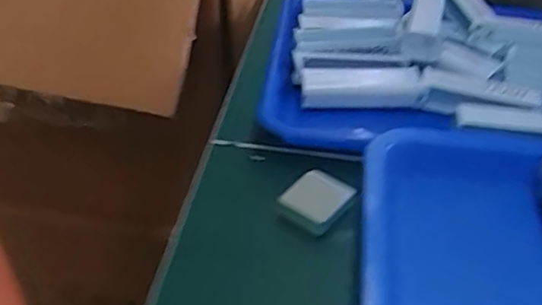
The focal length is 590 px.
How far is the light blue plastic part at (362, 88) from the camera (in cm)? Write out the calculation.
Opposite edges: (301, 90), (424, 88)
Physical size ≈ 10.6 cm
Size in pixels = √((424 - 301)² + (90 - 88)²) = 123 px
Depth = focal length × physical size / size in pixels = 590 × 10.6 / 123 = 50.8 cm
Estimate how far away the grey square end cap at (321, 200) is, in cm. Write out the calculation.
Opposite edges: (277, 201), (356, 191)
Physical size ≈ 5.6 cm
Size in pixels = √((356 - 277)² + (201 - 191)²) = 80 px
Depth = focal length × physical size / size in pixels = 590 × 5.6 / 80 = 41.3 cm
